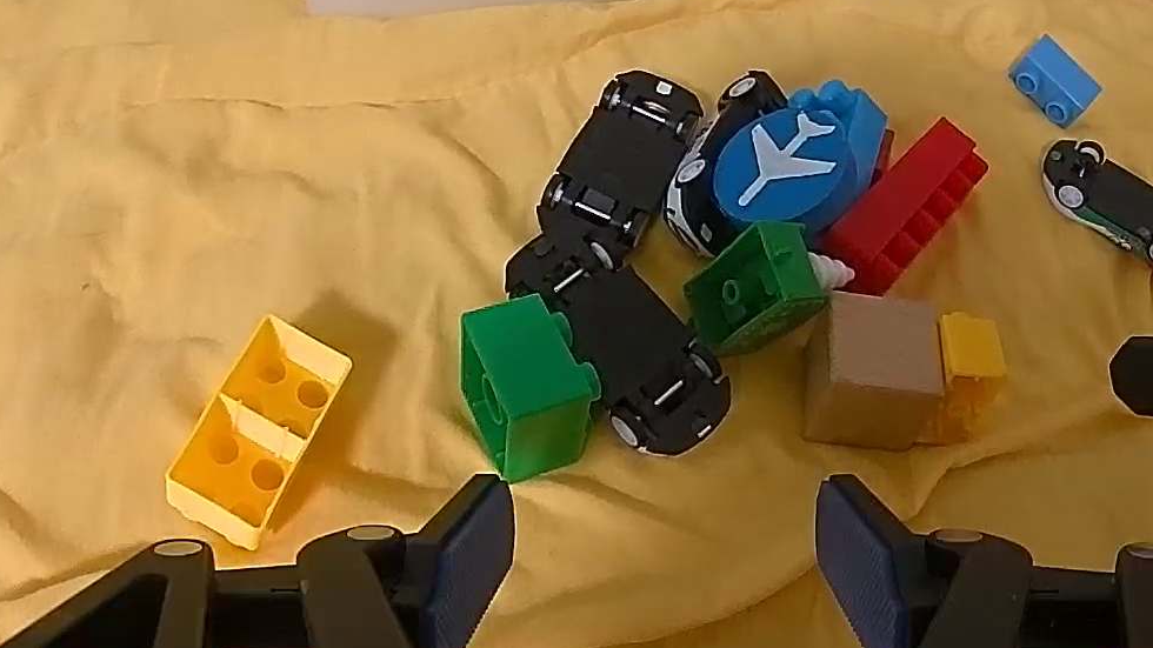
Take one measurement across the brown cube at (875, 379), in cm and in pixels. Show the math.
Real size ~ 3.9 cm
Edges: (868, 448), (884, 297)
Size in the image = sqrt((884 - 868)**2 + (448 - 297)**2) = 152 px
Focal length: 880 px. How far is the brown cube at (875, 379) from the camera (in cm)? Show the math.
Depth = focal length * real size / size in the image = 880 * 3.9 / 152 = 22.6 cm
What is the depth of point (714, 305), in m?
0.233
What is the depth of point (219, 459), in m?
0.172
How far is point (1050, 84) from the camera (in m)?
0.304
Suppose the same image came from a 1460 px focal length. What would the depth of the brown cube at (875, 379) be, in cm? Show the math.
Depth = focal length * real size / size in the image = 1460 * 3.9 / 152 = 37.5 cm
